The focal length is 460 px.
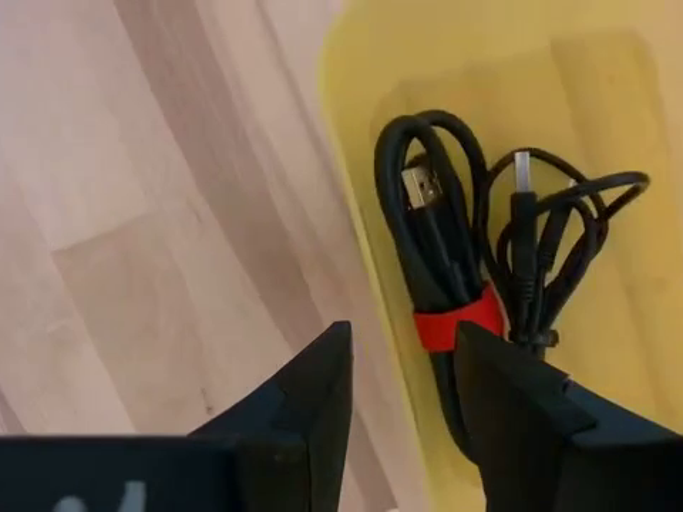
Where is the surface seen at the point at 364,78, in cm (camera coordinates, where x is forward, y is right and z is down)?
(17.8, 0.9, -6.8)

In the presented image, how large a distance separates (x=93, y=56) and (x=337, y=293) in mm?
133

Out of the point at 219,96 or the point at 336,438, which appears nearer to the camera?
the point at 336,438

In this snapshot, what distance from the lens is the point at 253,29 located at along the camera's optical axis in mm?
178

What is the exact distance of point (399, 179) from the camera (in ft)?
0.46

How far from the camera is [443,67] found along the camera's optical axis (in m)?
0.18

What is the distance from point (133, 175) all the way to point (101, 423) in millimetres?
110

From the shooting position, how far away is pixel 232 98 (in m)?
0.18

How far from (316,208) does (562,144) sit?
0.10 meters

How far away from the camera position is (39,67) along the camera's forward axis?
7.30 inches

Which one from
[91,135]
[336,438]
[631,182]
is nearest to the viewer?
[336,438]

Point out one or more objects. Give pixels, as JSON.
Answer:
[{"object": "yellow bin", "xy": [625, 171]}, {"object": "red tie", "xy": [440, 330]}]

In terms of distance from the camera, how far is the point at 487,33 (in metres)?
0.17

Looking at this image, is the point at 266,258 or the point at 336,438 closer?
the point at 336,438

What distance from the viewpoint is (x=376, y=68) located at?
17.7cm

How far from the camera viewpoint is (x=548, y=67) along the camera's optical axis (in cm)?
17.2

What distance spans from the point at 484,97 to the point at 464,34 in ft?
0.08

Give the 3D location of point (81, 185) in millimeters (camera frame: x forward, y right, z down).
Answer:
(191, -104, -28)
